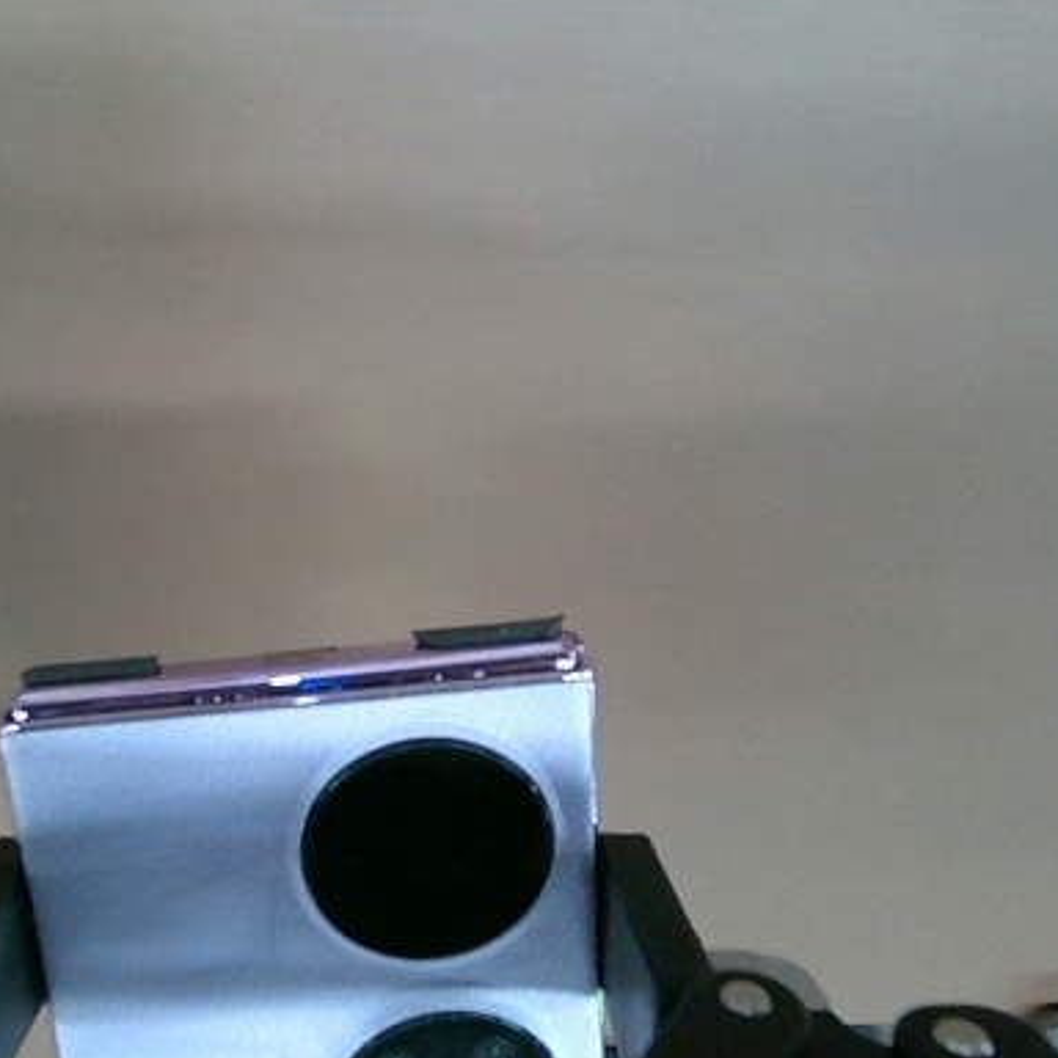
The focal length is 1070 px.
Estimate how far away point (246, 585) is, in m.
0.299
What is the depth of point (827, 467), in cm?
30.9
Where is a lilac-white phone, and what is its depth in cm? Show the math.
Pixel: (307, 877)
Edge pixels: (30, 881), (591, 865)
Apparent span = sqrt((591 - 30)^2 + (881 - 865)^2) = 561 px
Actual span: about 7.3 cm
Distance = focal length * actual span / apparent span = 1070 * 7.3 / 561 = 13.9 cm
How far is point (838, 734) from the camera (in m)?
0.350
